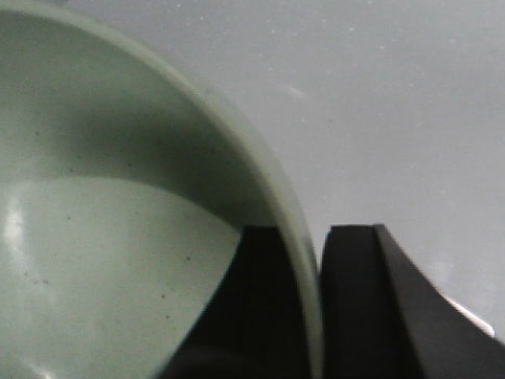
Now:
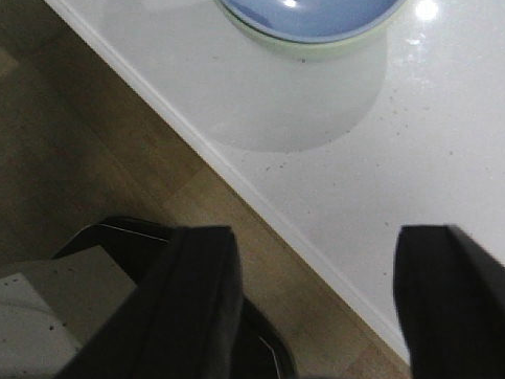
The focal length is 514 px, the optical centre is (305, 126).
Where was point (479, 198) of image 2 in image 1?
out of view
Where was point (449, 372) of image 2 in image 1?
on the gripper
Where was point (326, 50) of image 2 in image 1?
out of view
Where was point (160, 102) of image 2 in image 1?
out of view
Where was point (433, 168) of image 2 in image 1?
out of view
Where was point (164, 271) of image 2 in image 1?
on the gripper
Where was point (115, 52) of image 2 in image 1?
out of view
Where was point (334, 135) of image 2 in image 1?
out of view
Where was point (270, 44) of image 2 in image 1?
out of view
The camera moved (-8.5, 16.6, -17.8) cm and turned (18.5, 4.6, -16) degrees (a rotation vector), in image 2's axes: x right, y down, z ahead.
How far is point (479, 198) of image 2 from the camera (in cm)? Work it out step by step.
Same point in image 1: out of view, so can't triangulate
Depth: about 32.2 cm
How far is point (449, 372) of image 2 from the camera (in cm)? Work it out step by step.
Same point in image 1: it moves with the camera, so can't triangulate
Depth: about 7.5 cm
